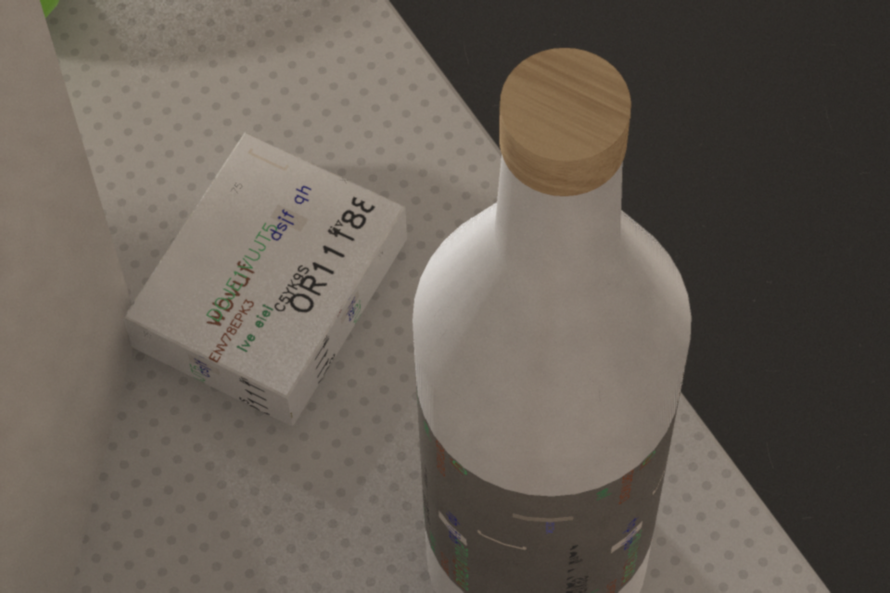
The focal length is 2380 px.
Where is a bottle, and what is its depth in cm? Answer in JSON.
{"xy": [549, 355], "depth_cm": 61.0}
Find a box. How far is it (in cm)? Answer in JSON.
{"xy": [267, 278], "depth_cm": 83.3}
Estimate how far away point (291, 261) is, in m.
0.836
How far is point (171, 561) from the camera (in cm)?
81.6
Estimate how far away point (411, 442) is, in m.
0.834
